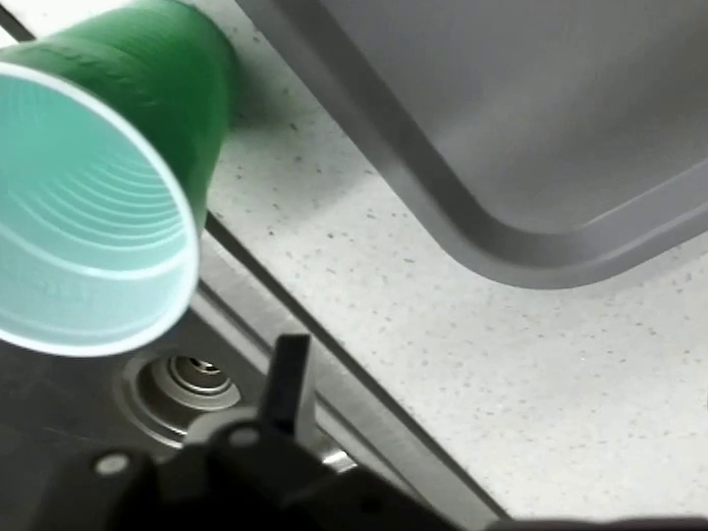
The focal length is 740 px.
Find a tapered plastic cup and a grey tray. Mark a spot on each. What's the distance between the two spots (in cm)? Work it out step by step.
Tapered plastic cup: at (38, 150), depth ≈ 25.5 cm
Grey tray: at (595, 76), depth ≈ 28.0 cm
Offset in the image plane ≈ 20.1 cm
Depth offset = 28.0 - 25.5 = 2.5 cm
Distance = √(offset in the image plane² + depth offset²) = √(20.1² + 2.5²) = 20.3 cm
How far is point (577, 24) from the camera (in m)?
0.270
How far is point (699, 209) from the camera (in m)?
0.294
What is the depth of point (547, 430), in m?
0.395
